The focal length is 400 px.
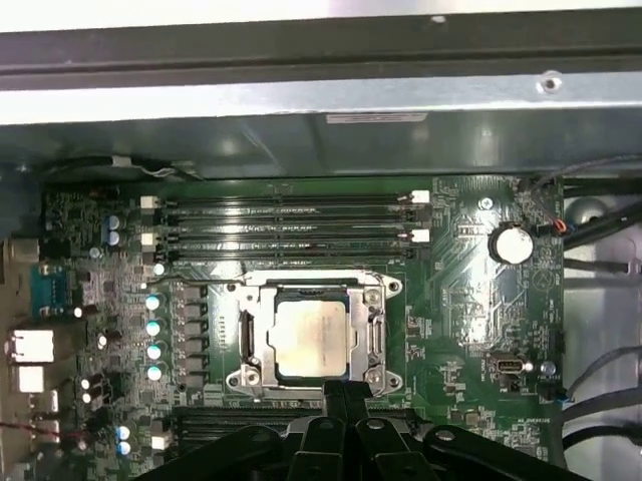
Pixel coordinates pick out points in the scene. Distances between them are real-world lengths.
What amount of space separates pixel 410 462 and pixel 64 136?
0.516ft

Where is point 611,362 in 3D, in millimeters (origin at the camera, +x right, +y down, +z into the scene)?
(178, 71, 240)

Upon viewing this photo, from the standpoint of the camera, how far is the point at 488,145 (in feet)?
0.54

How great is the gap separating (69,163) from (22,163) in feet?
0.07

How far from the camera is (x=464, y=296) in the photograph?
9.04 inches

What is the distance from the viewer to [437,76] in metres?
0.08

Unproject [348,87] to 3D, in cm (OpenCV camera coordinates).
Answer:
(0.6, -3.2, 8.0)

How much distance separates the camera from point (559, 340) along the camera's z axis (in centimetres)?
22.4

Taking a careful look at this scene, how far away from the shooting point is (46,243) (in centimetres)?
22.2

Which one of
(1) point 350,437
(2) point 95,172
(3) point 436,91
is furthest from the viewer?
(2) point 95,172

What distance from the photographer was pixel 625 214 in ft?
0.76

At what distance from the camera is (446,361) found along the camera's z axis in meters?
0.23

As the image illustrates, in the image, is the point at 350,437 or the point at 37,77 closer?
the point at 37,77

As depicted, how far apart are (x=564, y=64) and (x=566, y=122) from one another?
0.06m

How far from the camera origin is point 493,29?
0.08 metres

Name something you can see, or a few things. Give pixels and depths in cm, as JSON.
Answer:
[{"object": "motherboard", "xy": [471, 302], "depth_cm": 23.0}, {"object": "cpu", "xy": [309, 340], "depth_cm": 22.7}]

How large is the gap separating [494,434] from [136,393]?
8.48 inches

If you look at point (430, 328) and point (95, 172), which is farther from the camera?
point (430, 328)
